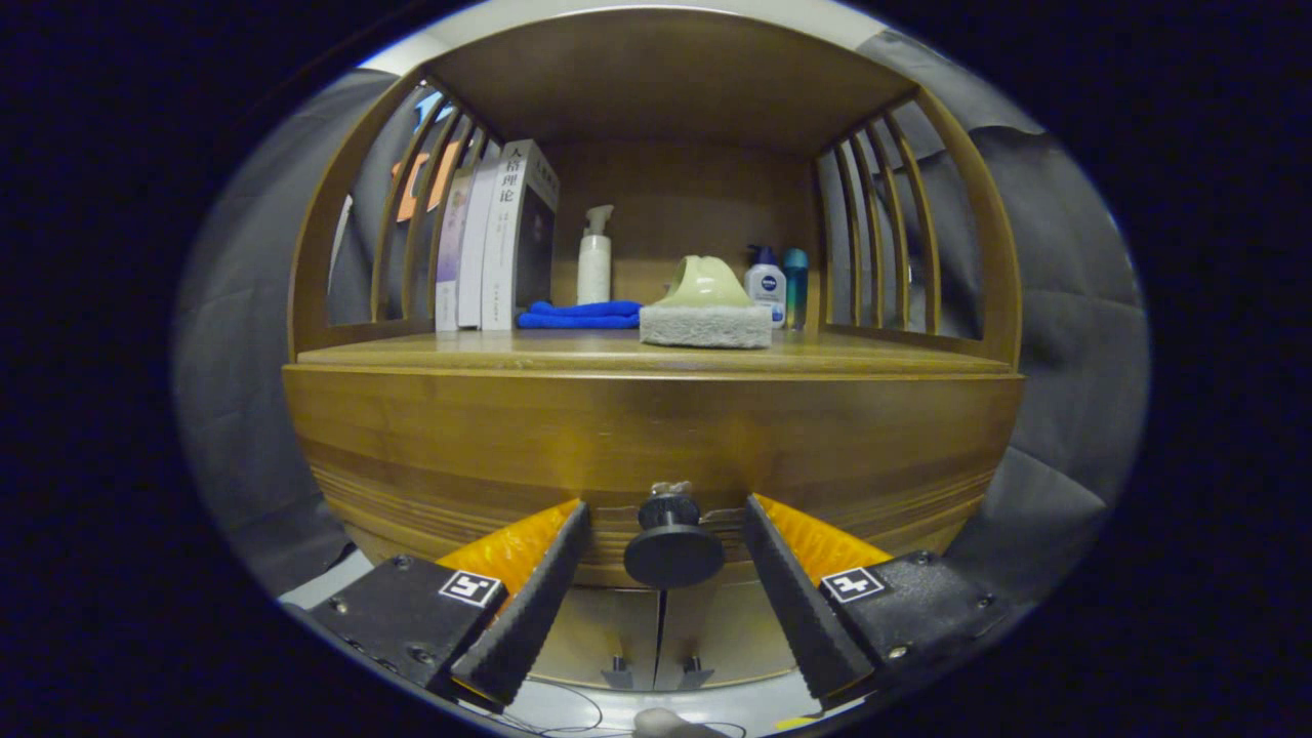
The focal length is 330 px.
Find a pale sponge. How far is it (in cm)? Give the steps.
Position in the image: (718, 326)
Edge pixels: (639, 325), (772, 327)
Span in pixels = sqrt((772 - 639)^2 + (327 - 325)^2) = 133 px
Real span: about 6.6 cm
Depth = focal length * real span / span in pixels = 330 * 6.6 / 133 = 16.4 cm
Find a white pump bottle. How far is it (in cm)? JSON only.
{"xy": [595, 247], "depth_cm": 41.0}
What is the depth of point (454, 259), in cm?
29.6
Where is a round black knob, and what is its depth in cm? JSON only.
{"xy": [677, 551], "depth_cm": 9.9}
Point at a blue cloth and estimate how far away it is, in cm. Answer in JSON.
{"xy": [612, 314], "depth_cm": 33.5}
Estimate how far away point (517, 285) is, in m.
0.327
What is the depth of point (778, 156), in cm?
42.3
